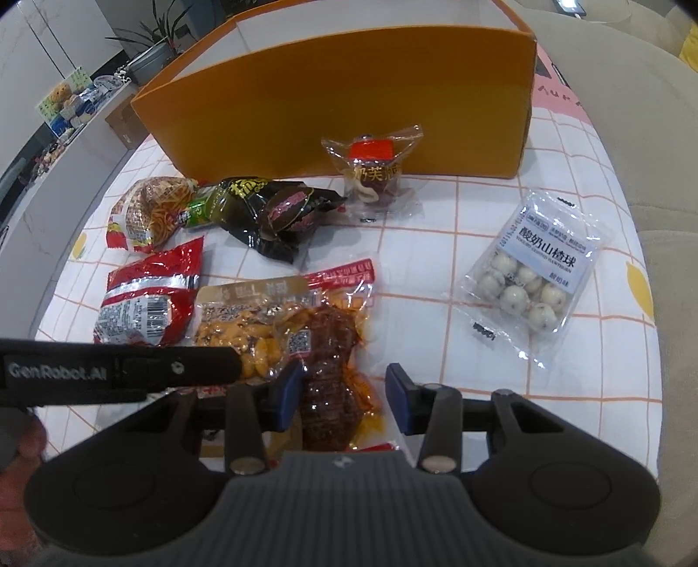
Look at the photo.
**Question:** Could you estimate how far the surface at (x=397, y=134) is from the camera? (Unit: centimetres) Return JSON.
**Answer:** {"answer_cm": 18.9}

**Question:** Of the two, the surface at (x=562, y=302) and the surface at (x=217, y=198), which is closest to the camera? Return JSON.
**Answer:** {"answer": "surface at (x=562, y=302)"}

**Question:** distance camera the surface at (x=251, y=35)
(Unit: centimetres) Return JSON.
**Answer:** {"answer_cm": 29.8}

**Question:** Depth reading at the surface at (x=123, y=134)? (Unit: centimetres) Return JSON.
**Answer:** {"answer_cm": 122.3}

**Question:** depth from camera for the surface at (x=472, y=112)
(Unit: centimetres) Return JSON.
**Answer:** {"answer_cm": 16.5}

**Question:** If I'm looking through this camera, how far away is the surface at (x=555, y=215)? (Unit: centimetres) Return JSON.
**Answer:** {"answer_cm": 16.7}

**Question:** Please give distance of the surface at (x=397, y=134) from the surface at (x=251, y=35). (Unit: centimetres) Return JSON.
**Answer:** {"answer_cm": 28.6}

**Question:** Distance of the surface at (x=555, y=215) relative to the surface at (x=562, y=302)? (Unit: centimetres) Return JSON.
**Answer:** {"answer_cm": 5.8}

